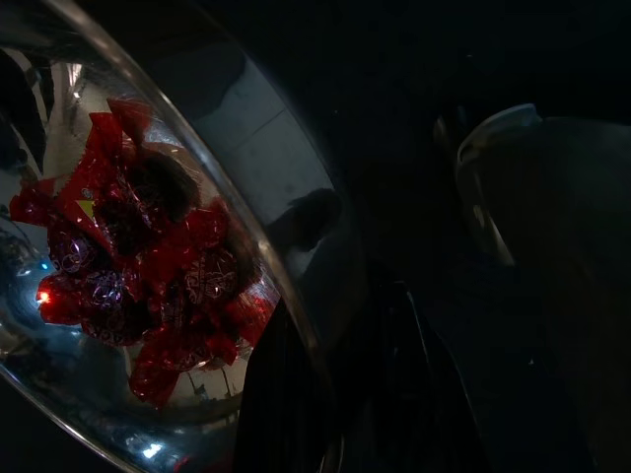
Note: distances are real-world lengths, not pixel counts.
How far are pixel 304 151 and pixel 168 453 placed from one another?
17.2 cm

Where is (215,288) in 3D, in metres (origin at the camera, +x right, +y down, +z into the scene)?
(-0.036, 0.018, 0.142)

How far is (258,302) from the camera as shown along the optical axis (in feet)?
0.47

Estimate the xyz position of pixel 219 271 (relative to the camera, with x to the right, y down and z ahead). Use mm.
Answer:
(-34, 12, 140)

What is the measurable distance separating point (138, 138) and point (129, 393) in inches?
4.96

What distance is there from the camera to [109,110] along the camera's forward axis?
12.6 centimetres

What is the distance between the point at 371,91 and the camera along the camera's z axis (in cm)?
53.9

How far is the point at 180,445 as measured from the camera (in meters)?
0.18

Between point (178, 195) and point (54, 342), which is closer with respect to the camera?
point (178, 195)

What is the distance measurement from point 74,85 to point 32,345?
0.464ft

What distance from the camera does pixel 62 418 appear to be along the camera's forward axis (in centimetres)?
18.7

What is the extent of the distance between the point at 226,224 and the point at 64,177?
7.4 centimetres

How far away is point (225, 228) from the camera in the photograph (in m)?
0.13

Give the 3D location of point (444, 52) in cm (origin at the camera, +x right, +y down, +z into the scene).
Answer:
(16.3, -23.6, 50.0)

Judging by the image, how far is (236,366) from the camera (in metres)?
0.17

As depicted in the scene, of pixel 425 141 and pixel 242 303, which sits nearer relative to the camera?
pixel 242 303

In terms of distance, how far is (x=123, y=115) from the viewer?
126 millimetres

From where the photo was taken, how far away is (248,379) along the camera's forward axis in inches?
2.87

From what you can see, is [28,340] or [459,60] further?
[459,60]

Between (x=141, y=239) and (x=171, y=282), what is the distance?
0.02 m

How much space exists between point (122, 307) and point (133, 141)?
68 mm

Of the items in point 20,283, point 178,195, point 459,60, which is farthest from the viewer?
point 459,60

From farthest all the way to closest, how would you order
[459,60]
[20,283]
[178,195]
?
[459,60], [20,283], [178,195]
